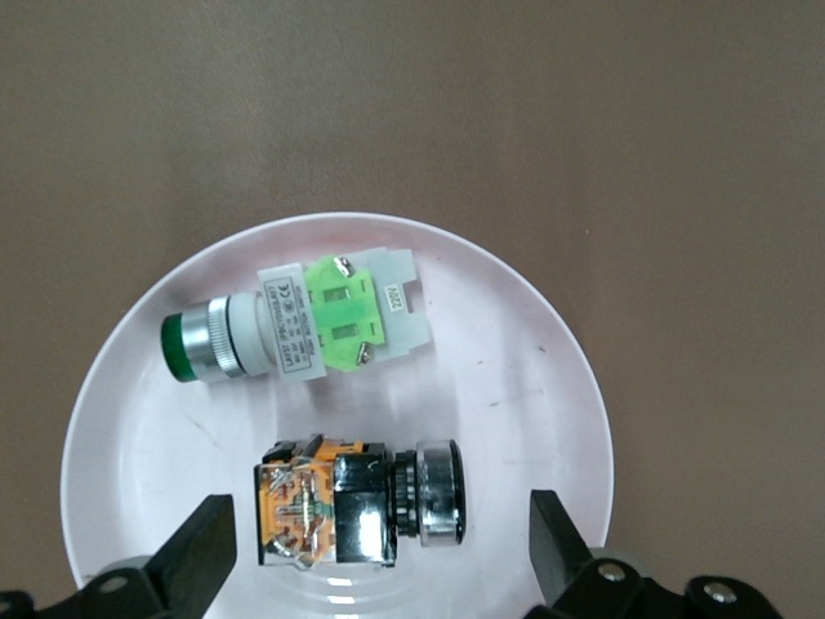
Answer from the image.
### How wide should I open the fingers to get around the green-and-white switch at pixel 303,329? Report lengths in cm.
3.6 cm

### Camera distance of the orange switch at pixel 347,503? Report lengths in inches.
6.3 in

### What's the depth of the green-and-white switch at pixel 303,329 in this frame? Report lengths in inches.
6.1 in

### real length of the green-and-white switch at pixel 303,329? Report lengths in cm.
7.8 cm

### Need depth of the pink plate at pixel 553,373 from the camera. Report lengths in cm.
18.5 cm

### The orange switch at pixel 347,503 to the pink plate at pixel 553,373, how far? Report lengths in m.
0.086 m

